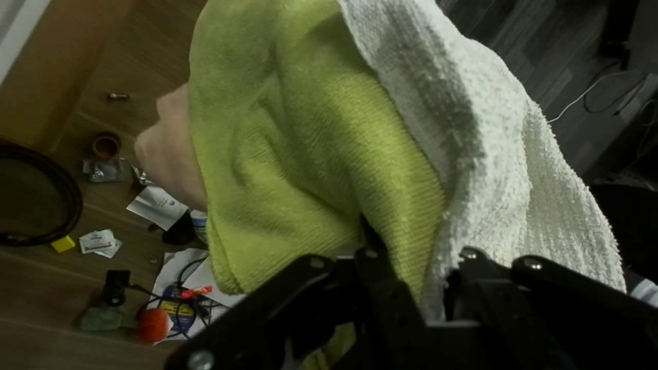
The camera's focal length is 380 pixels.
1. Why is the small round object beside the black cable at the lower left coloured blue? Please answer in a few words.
It is not blue; it is red-orange.
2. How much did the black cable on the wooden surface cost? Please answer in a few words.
The photo cannot show its price.
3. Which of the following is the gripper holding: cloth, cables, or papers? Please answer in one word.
Cloth
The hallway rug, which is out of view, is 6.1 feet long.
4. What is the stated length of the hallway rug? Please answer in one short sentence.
The hallway rug is stated to be 6.1 feet long.
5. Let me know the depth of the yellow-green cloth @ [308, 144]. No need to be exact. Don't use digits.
Fourteen centimetres.
